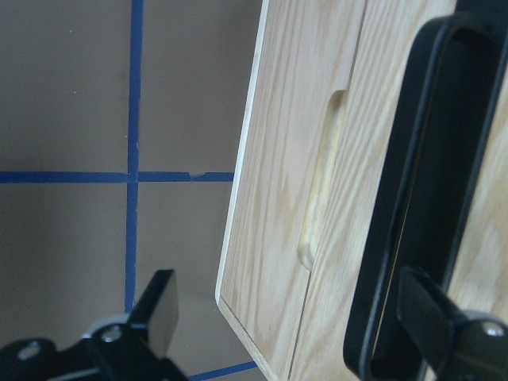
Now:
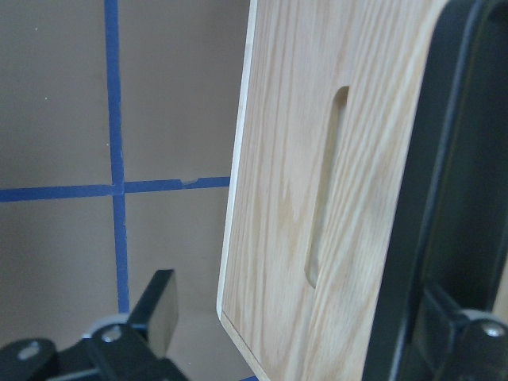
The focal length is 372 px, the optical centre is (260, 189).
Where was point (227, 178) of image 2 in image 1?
[231, 173]
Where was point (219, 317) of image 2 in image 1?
[217, 303]
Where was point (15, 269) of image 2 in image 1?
[36, 245]
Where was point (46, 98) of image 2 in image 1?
[74, 92]
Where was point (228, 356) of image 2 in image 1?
[223, 341]
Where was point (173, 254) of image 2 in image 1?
[178, 241]
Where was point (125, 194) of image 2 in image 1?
[139, 183]
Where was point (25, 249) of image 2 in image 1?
[46, 227]
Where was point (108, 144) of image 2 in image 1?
[126, 137]
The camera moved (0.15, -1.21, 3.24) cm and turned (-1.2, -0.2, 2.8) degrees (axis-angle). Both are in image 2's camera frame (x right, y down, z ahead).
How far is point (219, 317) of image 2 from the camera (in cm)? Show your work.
Same point in image 1: (217, 303)
Lens distortion: small
With the camera's turn undone = (217, 303) rotated by (1.2, 0.2, -2.8) degrees = (224, 296)
Parallax in y = 296 - 317 = -21 px
Pixels from centre = 296 - 189 = 107 px
Depth = (focal length * move down - pixels from centre * move ahead) / parallax = (372 * (-1.21) - 107 * 3.24) / (-21) = (-450.12 - 346.68) / (-21) = -796.8 / (-21) = 37.9 cm
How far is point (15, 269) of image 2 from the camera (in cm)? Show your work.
Same point in image 1: (36, 245)
Lens distortion: small
With the camera's turn undone = (36, 245) rotated by (1.2, 0.2, -2.8) degrees = (41, 248)
Parallax in x = 41 - 15 = 26 px
Pixels from centre = 41 - 260 = -219 px
Depth = (focal length * move right - pixels from centre * move ahead) / parallax = (372 * 0.15 - (-219) * 3.24) / 26 = (55.8 - (-709.56)) / 26 = 765.36 / 26 = 29.4 cm
